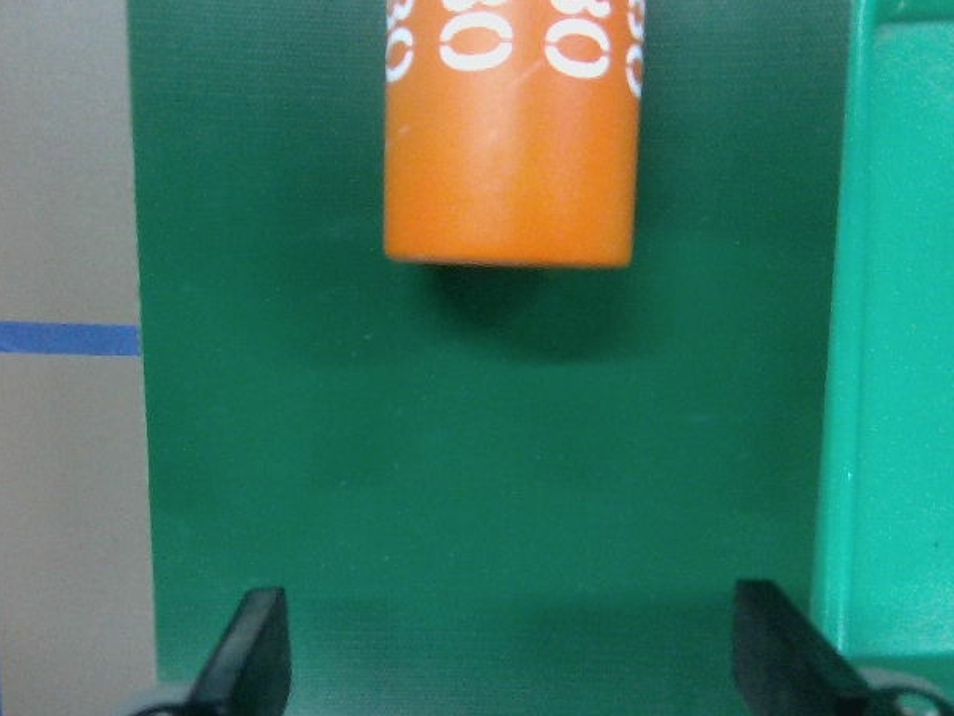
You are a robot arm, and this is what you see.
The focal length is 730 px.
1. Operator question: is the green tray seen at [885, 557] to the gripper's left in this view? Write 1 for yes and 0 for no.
0
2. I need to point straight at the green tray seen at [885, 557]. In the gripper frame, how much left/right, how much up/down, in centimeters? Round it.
13 centimeters to the right, 2 centimeters down
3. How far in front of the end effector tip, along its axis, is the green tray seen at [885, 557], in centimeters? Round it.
~7 centimeters
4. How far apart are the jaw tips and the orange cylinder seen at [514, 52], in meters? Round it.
~0.11 meters
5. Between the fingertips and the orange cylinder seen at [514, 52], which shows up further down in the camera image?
the fingertips
